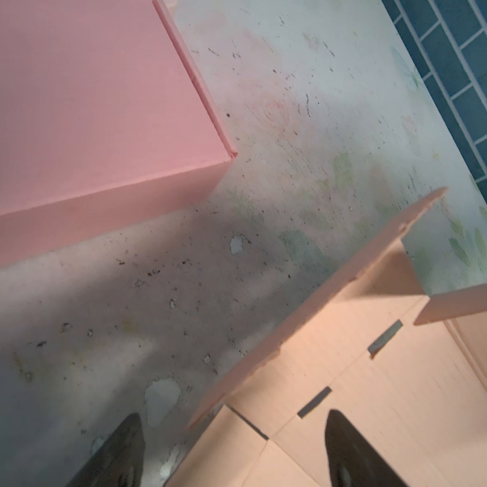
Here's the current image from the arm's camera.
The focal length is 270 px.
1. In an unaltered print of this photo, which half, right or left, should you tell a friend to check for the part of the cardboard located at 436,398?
Right.
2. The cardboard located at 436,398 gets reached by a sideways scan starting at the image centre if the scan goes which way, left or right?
Right.
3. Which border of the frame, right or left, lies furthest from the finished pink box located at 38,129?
Right.
